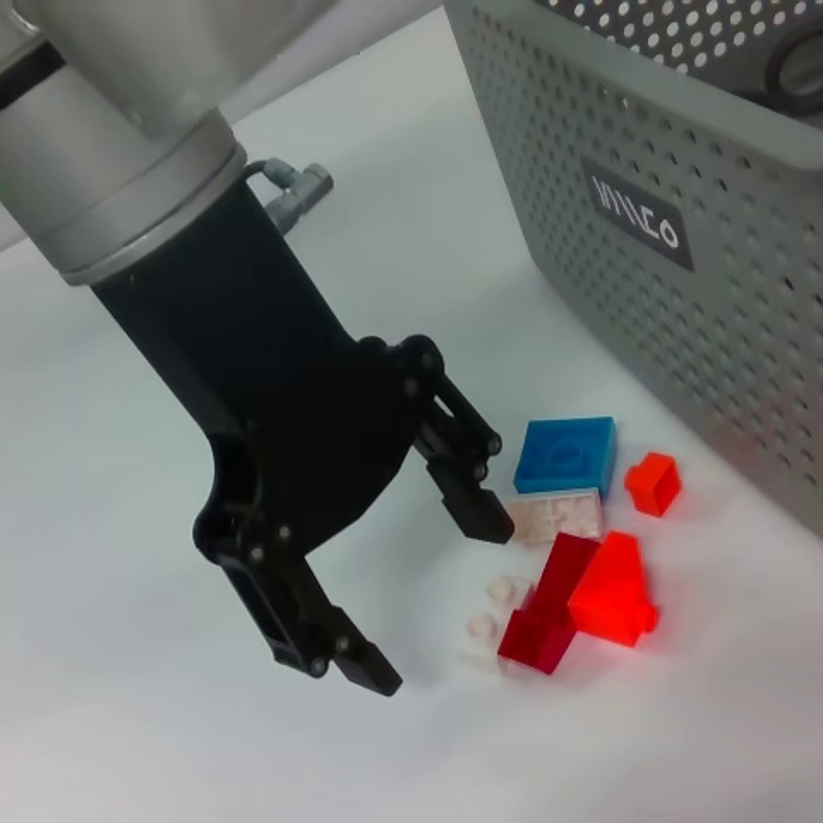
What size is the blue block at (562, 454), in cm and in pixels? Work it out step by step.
Physical size ≈ 3.3 cm
Opposite edges: (521, 452), (614, 458)
Size in the image = √((614 − 521)² + (458 − 452)²) = 93 px
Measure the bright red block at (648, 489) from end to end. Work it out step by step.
Physical size ≈ 1.8 cm
Opposite edges: (633, 501), (676, 469)
Size in the image = √((676 − 633)² + (501 − 469)²) = 54 px
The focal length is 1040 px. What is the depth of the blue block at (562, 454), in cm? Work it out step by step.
Distance = focal length × physical size / size in the image = 1040 × 3.3 / 93 = 36.9 cm
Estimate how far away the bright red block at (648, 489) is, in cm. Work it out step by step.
Distance = focal length × physical size / size in the image = 1040 × 1.8 / 54 = 34.7 cm
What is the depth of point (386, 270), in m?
0.523
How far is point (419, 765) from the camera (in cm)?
32.9
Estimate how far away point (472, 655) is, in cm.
34.8
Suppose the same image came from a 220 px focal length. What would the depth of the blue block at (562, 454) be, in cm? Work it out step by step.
Distance = focal length × physical size / size in the image = 220 × 3.3 / 93 = 7.8 cm
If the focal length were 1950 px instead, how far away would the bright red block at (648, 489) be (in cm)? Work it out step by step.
Distance = focal length × physical size / size in the image = 1950 × 1.8 / 54 = 65.0 cm
